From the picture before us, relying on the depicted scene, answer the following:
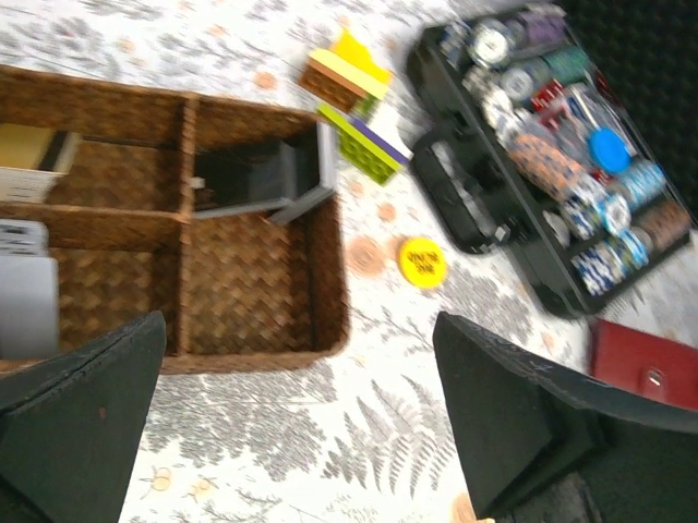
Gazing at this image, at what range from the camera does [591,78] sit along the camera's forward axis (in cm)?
54.6

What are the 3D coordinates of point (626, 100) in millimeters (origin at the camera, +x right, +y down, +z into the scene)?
(324, -189, 577)

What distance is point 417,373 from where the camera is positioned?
42.1 centimetres

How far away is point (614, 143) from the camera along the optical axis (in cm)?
50.4

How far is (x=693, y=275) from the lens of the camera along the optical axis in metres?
0.622

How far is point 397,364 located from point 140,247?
0.235m

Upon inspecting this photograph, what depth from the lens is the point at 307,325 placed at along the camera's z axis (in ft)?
1.274

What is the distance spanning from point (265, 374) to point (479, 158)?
0.975 feet

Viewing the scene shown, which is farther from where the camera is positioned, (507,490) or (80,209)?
(80,209)

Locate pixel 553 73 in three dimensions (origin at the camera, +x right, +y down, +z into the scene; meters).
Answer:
(0.216, -0.200, 0.518)

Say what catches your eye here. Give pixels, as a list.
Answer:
- wicker basket [264,354]

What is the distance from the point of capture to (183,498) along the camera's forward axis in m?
0.317

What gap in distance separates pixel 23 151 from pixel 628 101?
0.624 m

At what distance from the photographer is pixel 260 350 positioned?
366 mm

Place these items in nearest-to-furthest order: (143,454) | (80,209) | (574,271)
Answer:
1. (80,209)
2. (143,454)
3. (574,271)

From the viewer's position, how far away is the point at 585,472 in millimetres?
74

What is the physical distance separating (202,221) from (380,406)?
21.5cm

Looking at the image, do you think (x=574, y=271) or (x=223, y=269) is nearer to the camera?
(x=223, y=269)
